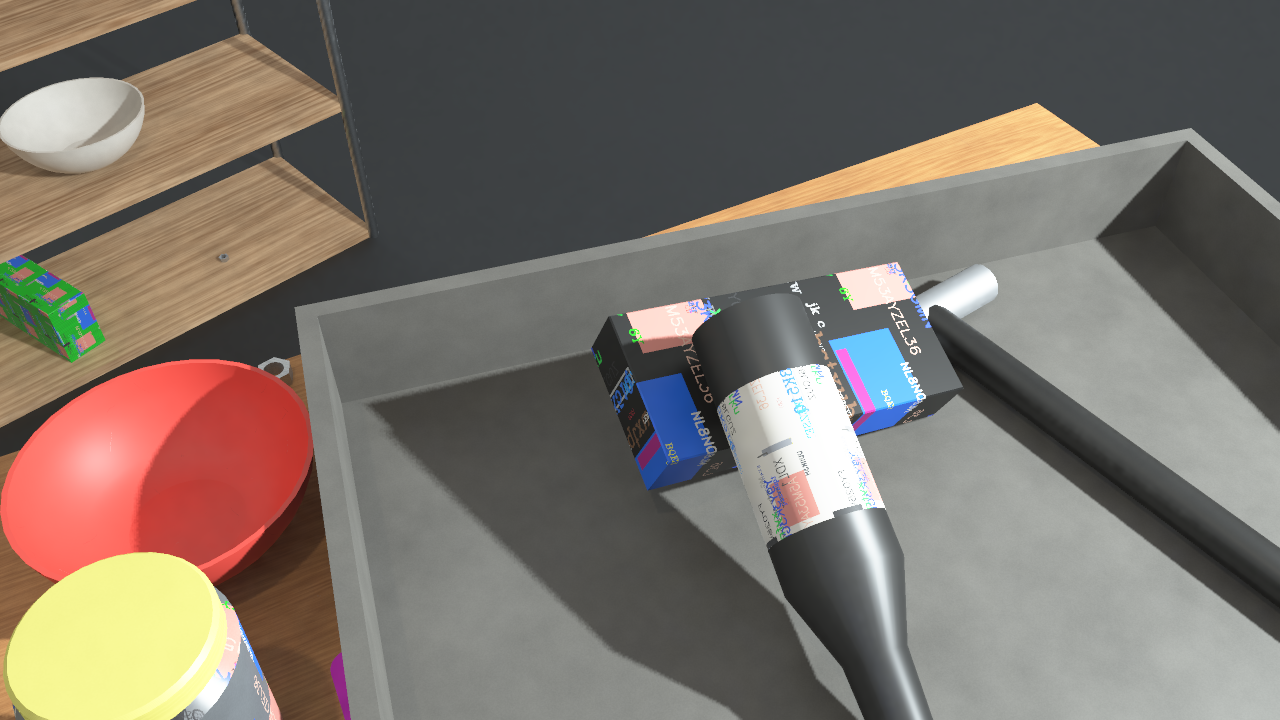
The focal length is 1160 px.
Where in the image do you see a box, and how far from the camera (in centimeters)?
[852,336], 65.7 centimeters

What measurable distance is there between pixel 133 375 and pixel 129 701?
291 mm

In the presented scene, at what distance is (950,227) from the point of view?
76.6 cm

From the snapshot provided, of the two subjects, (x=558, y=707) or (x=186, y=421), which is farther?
(x=186, y=421)

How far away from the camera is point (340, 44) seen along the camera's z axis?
2.265m

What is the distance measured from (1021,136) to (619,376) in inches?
18.57

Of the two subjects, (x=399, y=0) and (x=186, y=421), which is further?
(x=399, y=0)

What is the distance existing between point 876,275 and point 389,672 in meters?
0.352

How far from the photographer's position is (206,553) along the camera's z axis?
0.629 m

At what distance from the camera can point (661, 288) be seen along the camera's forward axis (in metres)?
0.726

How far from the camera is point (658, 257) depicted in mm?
708

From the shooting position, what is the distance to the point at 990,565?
2.028 feet

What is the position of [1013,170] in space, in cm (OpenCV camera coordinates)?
(24.3, -12.3, 75.4)

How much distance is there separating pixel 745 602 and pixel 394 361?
0.258m

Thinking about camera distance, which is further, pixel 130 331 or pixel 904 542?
pixel 130 331

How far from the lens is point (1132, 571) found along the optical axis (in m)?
0.614

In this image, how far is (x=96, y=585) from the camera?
0.448m

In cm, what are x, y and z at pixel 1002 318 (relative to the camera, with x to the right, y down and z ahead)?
(23.8, -2.7, 75.9)
